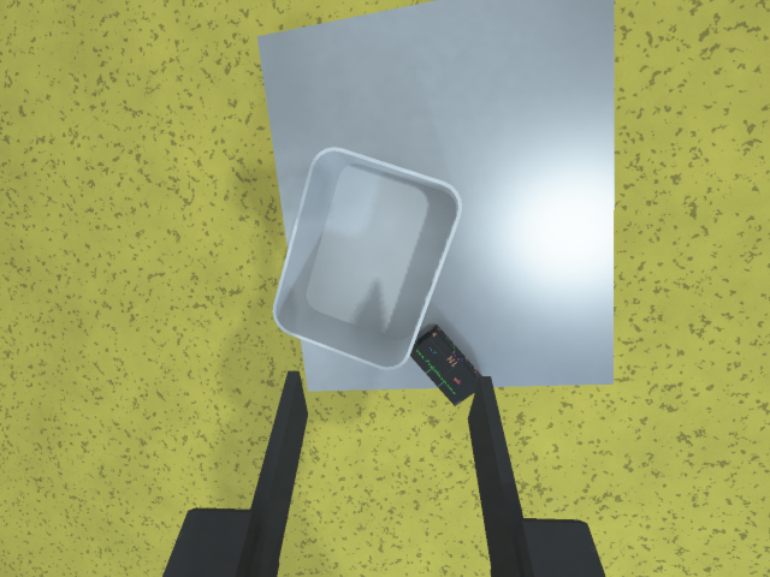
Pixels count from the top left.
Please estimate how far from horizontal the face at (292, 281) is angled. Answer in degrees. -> roughly 90 degrees
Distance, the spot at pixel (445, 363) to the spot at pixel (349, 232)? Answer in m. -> roughly 0.12m
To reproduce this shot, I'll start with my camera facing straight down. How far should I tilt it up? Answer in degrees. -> roughly 14 degrees
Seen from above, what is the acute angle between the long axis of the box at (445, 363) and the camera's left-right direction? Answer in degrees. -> roughly 48 degrees
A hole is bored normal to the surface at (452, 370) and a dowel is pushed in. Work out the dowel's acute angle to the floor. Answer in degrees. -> roughly 90 degrees
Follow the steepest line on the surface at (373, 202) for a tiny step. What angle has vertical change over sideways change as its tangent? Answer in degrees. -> roughly 0 degrees
